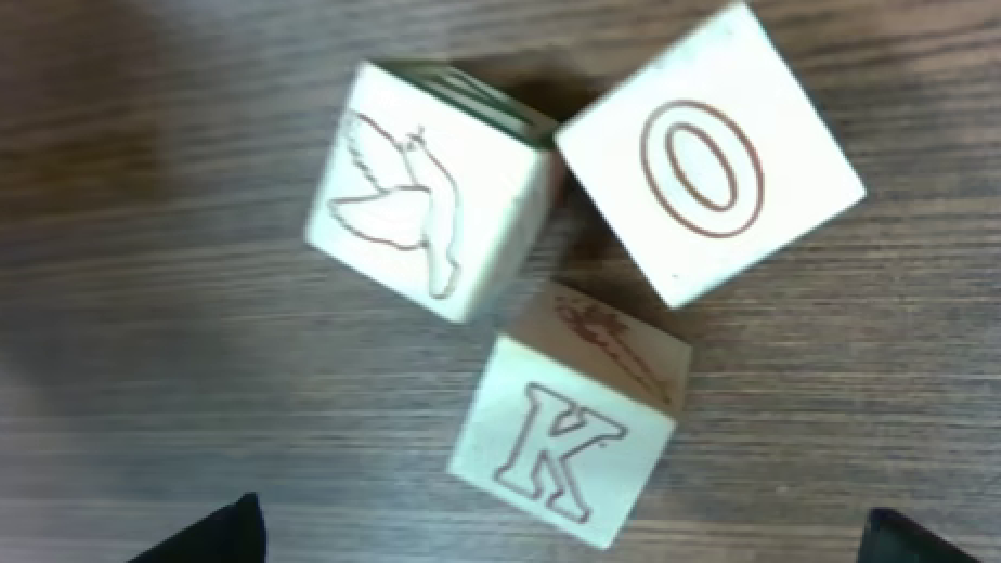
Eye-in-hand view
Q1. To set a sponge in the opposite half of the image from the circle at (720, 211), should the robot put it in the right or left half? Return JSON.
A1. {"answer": "left"}

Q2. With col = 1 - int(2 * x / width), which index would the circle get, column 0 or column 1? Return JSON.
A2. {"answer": "column 0"}

